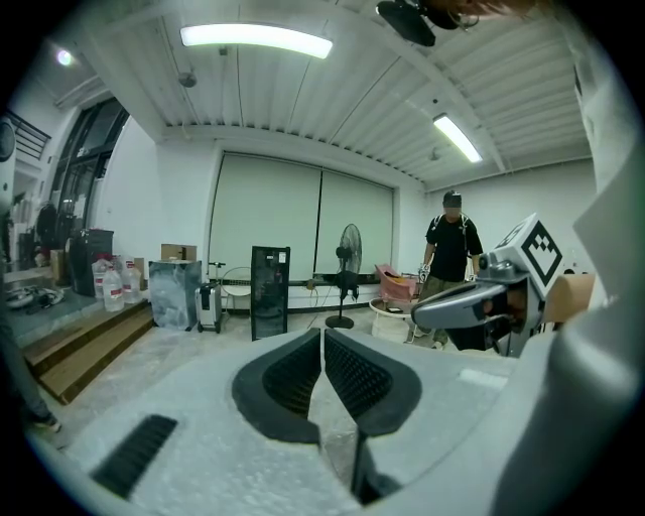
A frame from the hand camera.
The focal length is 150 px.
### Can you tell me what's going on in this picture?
A fisheye view past a gripper's dark ridged fingers shows a white room with a person in a black T-shirt, a fan, boxes and other items near a wall with covered windows.

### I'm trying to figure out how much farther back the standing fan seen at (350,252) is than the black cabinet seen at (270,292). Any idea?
1.9 feet

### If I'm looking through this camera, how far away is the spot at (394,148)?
7.5 feet

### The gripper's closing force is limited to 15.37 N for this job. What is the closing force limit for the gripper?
15.37 N

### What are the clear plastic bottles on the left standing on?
A wooden step

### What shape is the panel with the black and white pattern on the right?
It is square, tilted so that it looks like a diamond.

